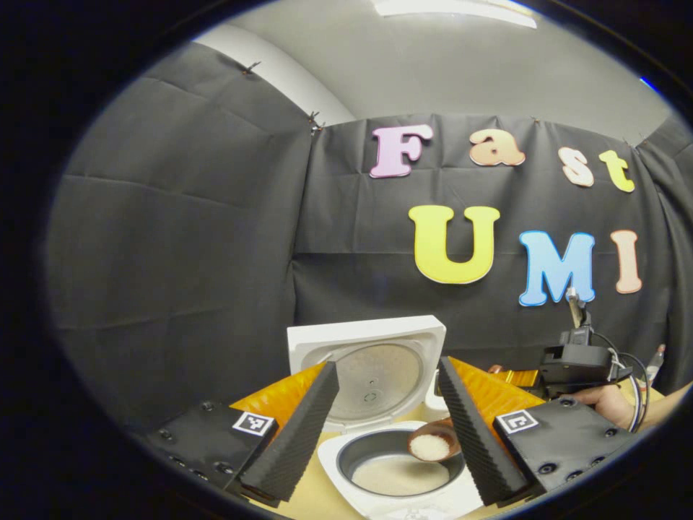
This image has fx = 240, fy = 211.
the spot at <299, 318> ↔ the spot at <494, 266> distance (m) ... 0.846
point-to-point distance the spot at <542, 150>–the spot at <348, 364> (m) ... 1.240
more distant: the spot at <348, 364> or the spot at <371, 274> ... spot at <371, 274>
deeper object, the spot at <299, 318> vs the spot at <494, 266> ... spot at <299, 318>
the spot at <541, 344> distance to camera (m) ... 0.608
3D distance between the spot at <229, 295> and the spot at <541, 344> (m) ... 1.216
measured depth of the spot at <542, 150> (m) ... 0.672
